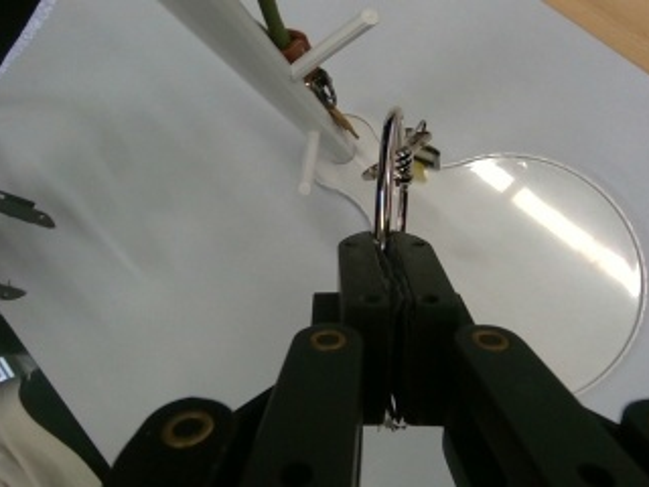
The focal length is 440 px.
Q1. Depth-wise, how much farther is the white stand post at x=246, y=59 than the point at x=209, y=21?
1: 1.2 centimetres
2: 2.6 centimetres
A1. 2

Q2. Work out how far the point at x=629, y=228 is from the camera's viewpoint.
1: 93.9 centimetres
2: 26.6 centimetres
3: 61.7 centimetres
4: 40.5 centimetres
A2. 2

Q3. The white stand post at x=246, y=59 to the point at x=629, y=228, how far?
1: 42.4 centimetres
2: 24.8 centimetres
A3. 2

Q4. What is the depth value of the point at x=291, y=193?
1: 34.8 centimetres
2: 18.3 centimetres
A4. 1

